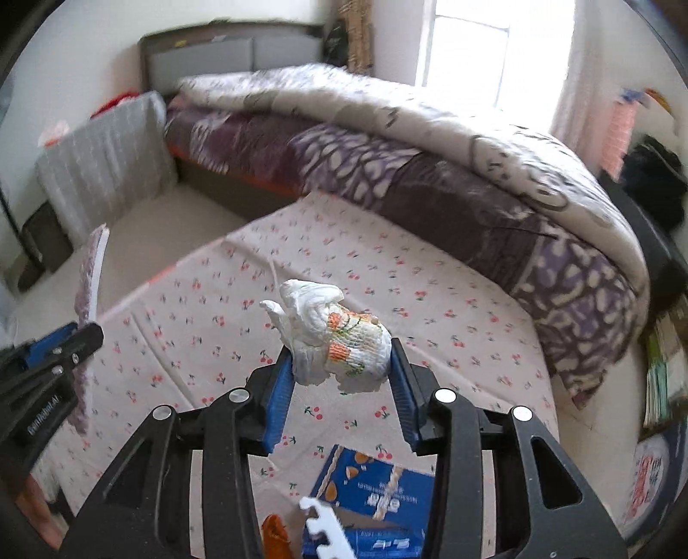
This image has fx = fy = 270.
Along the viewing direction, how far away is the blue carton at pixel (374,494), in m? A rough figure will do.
0.17 metres
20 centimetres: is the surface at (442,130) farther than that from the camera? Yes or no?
Yes
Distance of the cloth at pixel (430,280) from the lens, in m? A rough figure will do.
0.36 metres
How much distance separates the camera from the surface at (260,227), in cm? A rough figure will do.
41 centimetres
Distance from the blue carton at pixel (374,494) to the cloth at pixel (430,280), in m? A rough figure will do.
0.28 metres
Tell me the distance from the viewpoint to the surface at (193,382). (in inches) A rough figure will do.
10 inches
